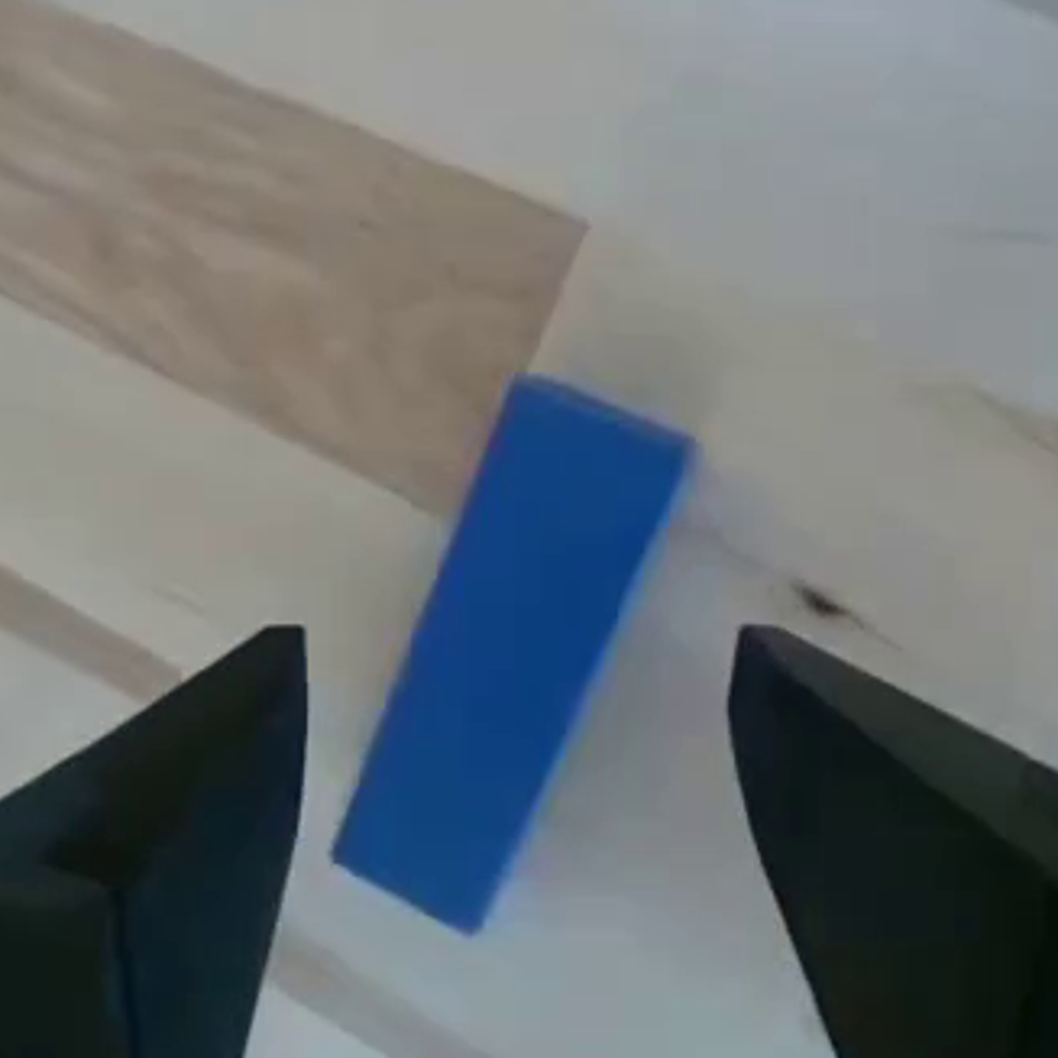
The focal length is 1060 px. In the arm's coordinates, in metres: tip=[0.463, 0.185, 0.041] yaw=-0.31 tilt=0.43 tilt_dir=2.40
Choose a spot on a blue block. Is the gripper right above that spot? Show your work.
Blue block: pixel (580, 473)
Where the gripper would land: (590, 610)
Offset right in the image ≈ -0.002 m
Offset up in the image ≈ 0.017 m
Image right, in the arm's axes = (cos(yaw), sin(yaw)) = (cos(-0.31), sin(-0.31)) = (0.952, -0.305)
Image up, in the arm's axes = (-sin(yaw), cos(yaw)) = (0.305, 0.952)
Move = offset right × image right + offset up × image up = -0.002 × (0.952, -0.305) + 0.017 × (0.305, 0.952) = (0.003, 0.017) m
Target = tip + move = (0.463, 0.185) + (0.003, 0.017) = (0.466, 0.202) m
Distance to move = √(0.003² + 0.017²) = 0.017 m
Lined up (within 0.02 m)? 0.017 < 0.02, so yes
